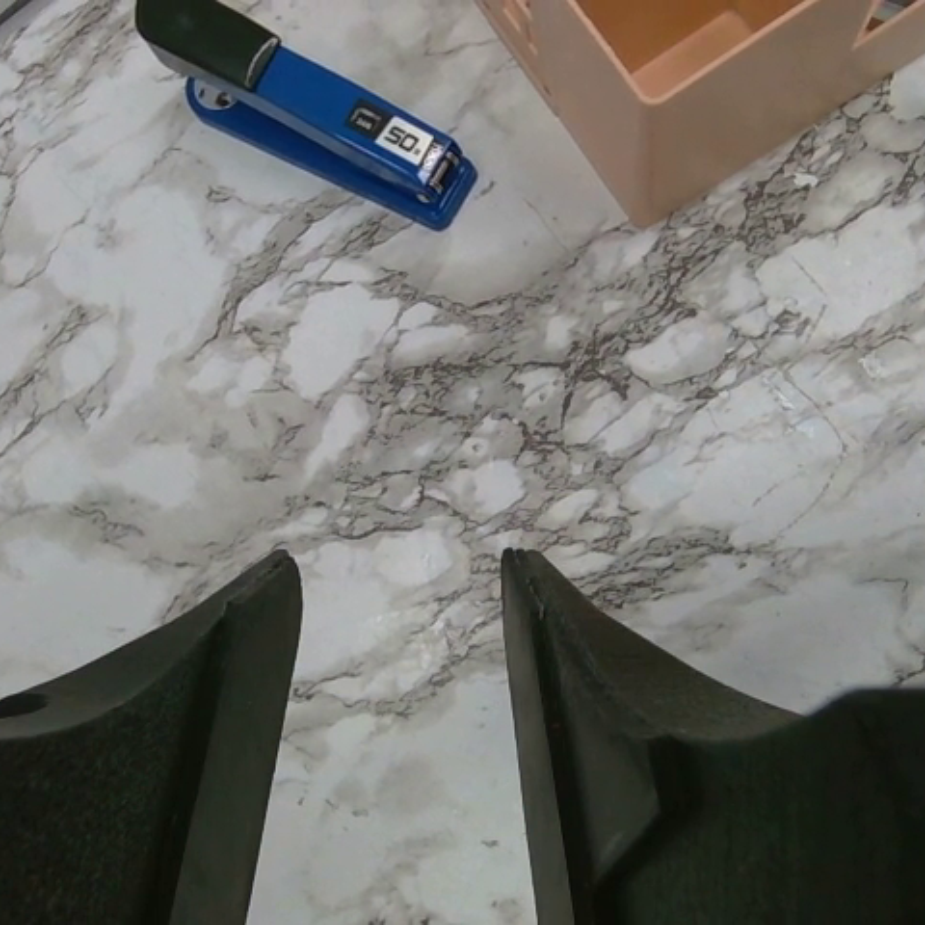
Does the blue stapler at (251, 87) lie on the left-hand or right-hand side of the gripper? Answer: Left
Robot, how far forward along the gripper's axis is the blue stapler at (251, 87) from your fingertips? Answer: Approx. 23.0 cm
